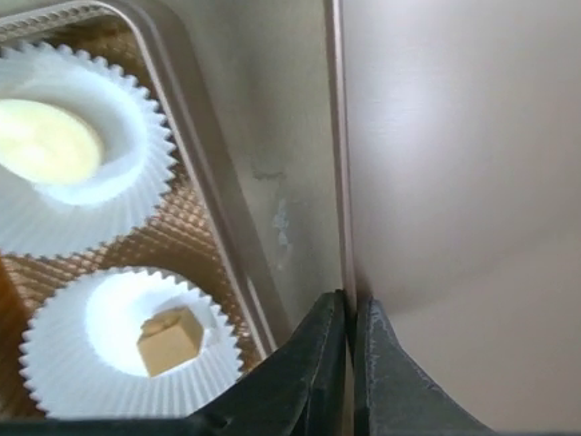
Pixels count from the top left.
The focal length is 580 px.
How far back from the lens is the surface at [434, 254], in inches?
approximately 6.0 in
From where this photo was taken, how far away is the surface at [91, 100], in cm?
approximately 20.1 cm
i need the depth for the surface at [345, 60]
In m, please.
approximately 0.128 m
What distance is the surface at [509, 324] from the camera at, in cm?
approximately 16.8 cm
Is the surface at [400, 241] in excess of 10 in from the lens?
no
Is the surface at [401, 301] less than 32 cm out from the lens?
yes
